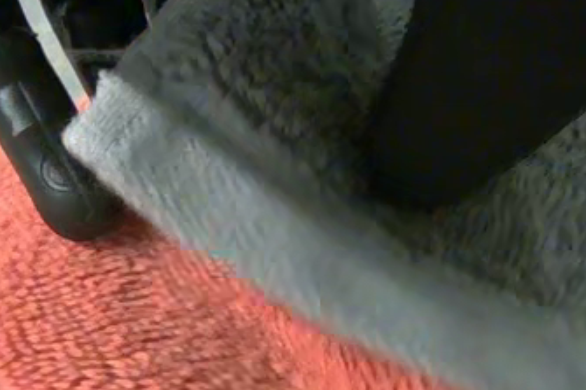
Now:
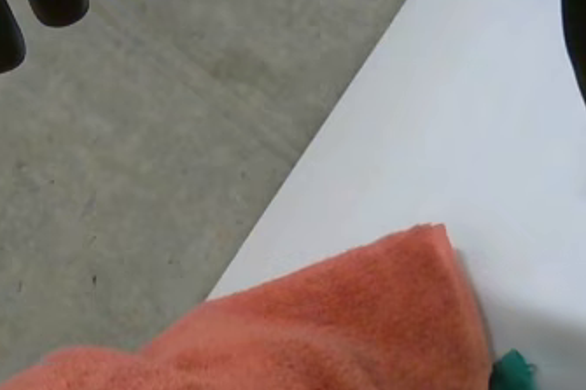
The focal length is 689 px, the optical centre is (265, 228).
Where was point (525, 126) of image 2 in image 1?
out of view
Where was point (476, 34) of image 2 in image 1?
out of view
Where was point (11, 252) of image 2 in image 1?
out of view
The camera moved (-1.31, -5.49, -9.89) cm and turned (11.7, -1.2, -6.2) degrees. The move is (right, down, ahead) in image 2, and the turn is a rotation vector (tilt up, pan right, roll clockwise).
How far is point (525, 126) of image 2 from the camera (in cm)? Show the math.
Same point in image 1: out of view, so can't triangulate
Estimated depth ≈ 38.2 cm
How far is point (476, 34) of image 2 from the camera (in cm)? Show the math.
Same point in image 1: out of view, so can't triangulate
Estimated depth ≈ 50.7 cm
